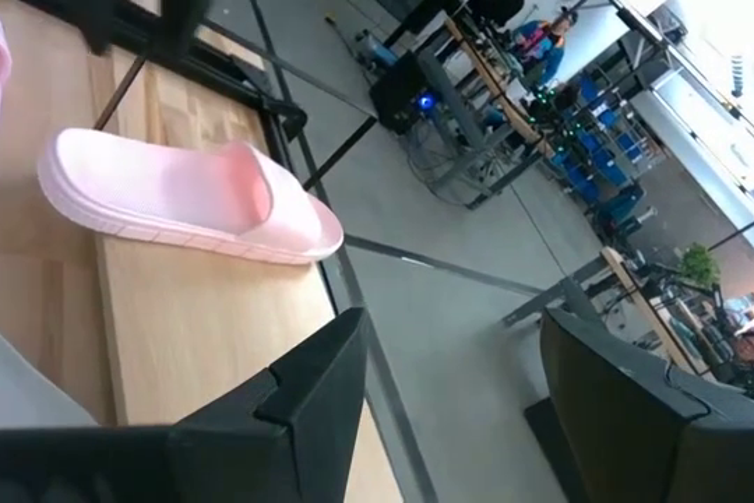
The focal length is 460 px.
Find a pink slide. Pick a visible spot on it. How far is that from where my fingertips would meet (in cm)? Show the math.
Where the fingertips would meet: at (465, 327), depth ≈ 10.9 cm
Pink slide: at (187, 196), depth ≈ 35.2 cm
Ahead = object depth - fingertip depth = 35.2 - 10.9 = 24.3 cm
Right of the fingertips ≈ -19.2 cm
Down from the fingertips ≈ -6.0 cm
Straight-line distance = sqrt(ahead^2 + right^2 + down^2) = sqrt(24.3^2 + (-19.2)^2 + (-6.0)^2) = 31.5 cm
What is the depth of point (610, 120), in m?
5.04
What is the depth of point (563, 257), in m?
4.88
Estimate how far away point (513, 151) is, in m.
3.58
